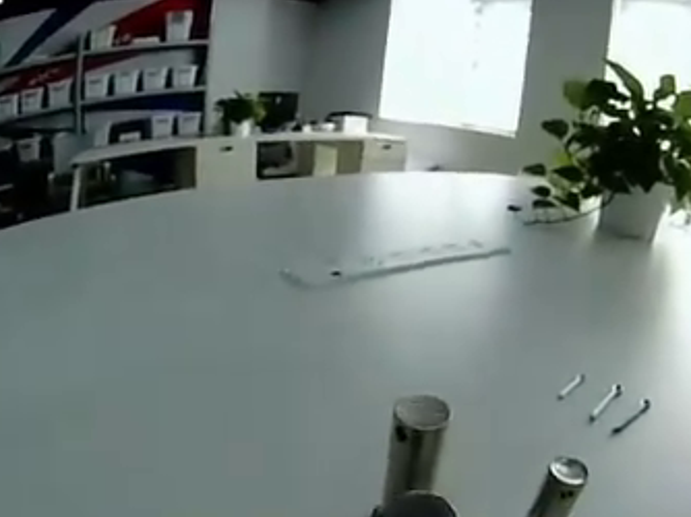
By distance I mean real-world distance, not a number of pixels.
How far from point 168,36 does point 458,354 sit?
534.5 cm

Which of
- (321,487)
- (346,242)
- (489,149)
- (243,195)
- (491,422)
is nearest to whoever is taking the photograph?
(321,487)

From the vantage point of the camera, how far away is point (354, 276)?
1.399 ft

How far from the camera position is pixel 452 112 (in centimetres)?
354.5

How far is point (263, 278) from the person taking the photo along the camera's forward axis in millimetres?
414

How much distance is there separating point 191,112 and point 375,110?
213.4 cm

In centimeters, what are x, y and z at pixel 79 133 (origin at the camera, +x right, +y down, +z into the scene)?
(-288.8, -151.6, 405.7)

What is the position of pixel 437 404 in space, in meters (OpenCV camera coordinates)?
(0.031, 0.049, 0.139)

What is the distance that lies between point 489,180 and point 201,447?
1.174m

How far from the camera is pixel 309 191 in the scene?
0.861 metres

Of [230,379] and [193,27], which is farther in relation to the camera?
[193,27]

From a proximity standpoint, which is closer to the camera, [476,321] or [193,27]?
[476,321]

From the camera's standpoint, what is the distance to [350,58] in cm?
474.5

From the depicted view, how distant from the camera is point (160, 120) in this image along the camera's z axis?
4.590 metres

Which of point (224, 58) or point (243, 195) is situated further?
point (224, 58)

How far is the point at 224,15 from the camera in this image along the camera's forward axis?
15.620 ft

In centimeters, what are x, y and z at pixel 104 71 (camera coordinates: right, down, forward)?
(-273.5, -227.4, 416.5)

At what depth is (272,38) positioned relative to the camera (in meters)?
5.163

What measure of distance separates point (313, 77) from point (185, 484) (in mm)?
5899

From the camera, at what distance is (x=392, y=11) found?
4057 millimetres

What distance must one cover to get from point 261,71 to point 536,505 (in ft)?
18.934

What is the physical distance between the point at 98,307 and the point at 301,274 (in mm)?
197

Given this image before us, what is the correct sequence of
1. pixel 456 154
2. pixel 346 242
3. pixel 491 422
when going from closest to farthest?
pixel 491 422
pixel 346 242
pixel 456 154
